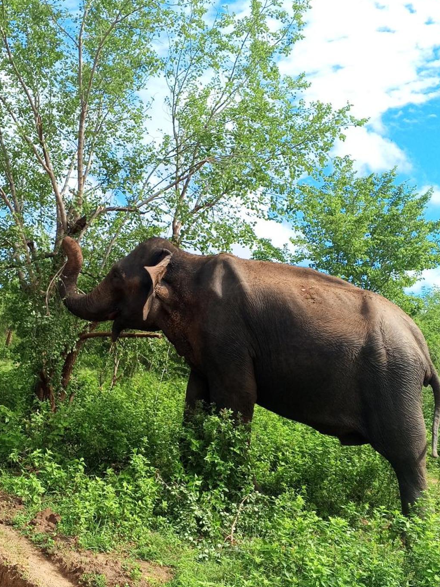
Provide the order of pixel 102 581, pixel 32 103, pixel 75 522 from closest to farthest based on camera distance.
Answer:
1. pixel 102 581
2. pixel 75 522
3. pixel 32 103

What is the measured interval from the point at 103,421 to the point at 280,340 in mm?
2387

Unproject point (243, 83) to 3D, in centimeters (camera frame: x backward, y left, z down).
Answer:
(-1120, -37, -339)

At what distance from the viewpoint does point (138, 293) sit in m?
8.74

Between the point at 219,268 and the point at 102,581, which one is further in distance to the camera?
the point at 219,268

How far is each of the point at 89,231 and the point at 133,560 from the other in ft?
19.9

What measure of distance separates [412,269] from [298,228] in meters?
3.45

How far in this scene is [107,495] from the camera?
20.6 ft

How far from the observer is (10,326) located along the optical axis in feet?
32.9

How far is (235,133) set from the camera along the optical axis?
10.5 metres

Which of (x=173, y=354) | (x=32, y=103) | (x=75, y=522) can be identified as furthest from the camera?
(x=173, y=354)

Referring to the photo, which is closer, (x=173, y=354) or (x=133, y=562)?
(x=133, y=562)

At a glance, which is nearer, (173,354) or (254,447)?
(254,447)

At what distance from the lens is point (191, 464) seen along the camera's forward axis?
748 cm

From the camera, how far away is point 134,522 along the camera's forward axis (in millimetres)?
6090

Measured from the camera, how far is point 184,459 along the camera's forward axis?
764cm

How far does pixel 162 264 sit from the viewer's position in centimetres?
848

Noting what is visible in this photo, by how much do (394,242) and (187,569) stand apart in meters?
15.3

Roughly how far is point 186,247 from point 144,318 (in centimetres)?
269

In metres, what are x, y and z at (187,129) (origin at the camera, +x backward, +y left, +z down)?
(-10.59, 0.51, -2.53)

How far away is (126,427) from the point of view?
26.9ft

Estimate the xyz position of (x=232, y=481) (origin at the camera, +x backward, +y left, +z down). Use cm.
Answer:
(-731, -13, 207)

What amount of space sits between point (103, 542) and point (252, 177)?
6659 mm
